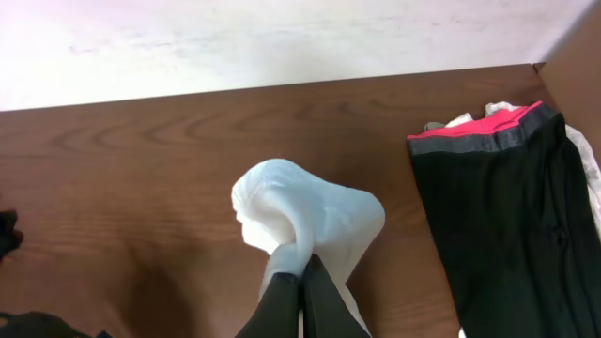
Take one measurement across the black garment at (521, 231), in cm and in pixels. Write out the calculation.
Physical span ≈ 26.2 cm
Endpoints: (440, 255), (590, 212)
Apparent span = √((590 - 440)² + (255 - 212)²) = 156 px
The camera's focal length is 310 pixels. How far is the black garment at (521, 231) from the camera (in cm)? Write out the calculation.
Depth = focal length × physical span / apparent span = 310 × 26.2 / 156 = 52.1 cm
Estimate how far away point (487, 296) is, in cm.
46.1
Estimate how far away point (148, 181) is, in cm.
60.3
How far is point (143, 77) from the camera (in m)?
0.648
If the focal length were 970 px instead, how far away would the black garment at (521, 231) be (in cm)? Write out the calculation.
Depth = focal length × physical span / apparent span = 970 × 26.2 / 156 = 162.9 cm
